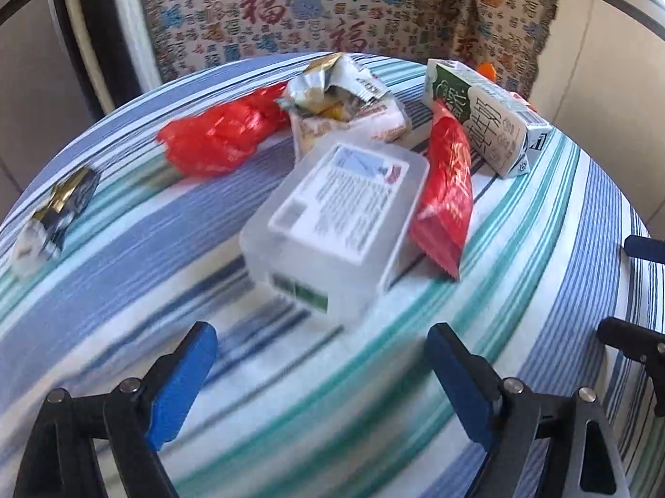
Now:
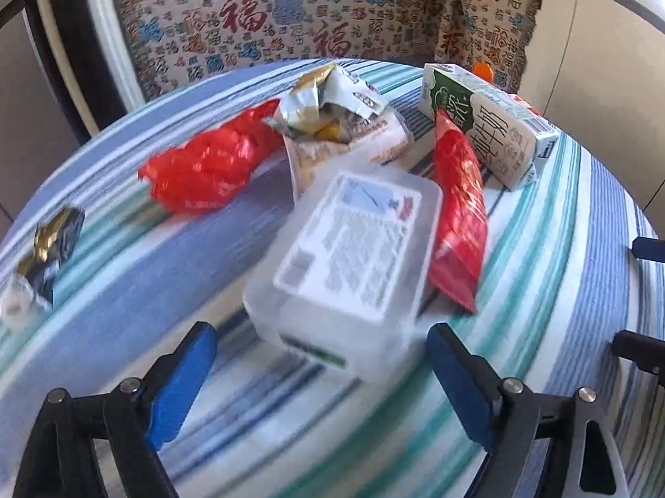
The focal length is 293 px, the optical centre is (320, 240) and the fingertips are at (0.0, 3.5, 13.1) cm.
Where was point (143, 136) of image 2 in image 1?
[160, 111]
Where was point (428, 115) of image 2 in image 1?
[430, 107]
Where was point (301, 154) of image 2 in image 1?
[305, 128]
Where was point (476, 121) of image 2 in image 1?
[473, 112]
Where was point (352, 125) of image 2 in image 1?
[355, 110]
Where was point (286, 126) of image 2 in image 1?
[293, 105]
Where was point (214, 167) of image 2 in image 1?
[226, 134]
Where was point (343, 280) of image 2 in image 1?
[330, 226]
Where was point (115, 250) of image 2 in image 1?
[127, 207]
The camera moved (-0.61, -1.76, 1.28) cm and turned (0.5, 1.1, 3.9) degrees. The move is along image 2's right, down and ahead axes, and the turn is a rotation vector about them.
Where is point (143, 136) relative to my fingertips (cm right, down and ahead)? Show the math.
Match in image 1: (160, 111)
Lens distortion: too large to triangulate
Depth ≈ 22.4 cm
Right of the camera ≈ -16.5 cm
Down from the camera ≈ -9.7 cm
From the fingertips = (right, down, depth) - fingertips = (-16.5, -9.7, 22.4) - (0.0, 3.5, 13.1) = (-16.5, -13.2, 9.3) cm
Between the fingers? no
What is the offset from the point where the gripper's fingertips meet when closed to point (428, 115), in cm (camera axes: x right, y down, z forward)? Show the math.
Match in image 1: (430, 107)
Lens distortion: significant, but it mostly cancels in the depth
With the camera's turn undone = (430, 107) rotated by (-0.5, -1.1, -3.9) degrees = (414, 104)
Disparity in x = 414 - 428 = -14 px
Pixels from centre = 414 - 320 = 94 px
Depth = (focal length × move right - pixels from centre × move ahead) / disparity = (293 × (-0.61) - 94 × 1.28) / (-14) = (-178.73 - 120.32) / (-14) = -299.05 / (-14) = 21.4 cm
Right of the camera ≈ 8.9 cm
Down from the camera ≈ -10.3 cm
From the fingertips = (right, down, depth) - fingertips = (8.9, -10.3, 21.4) - (0.0, 3.5, 13.1) = (8.9, -13.8, 8.3) cm
Between the fingers? no
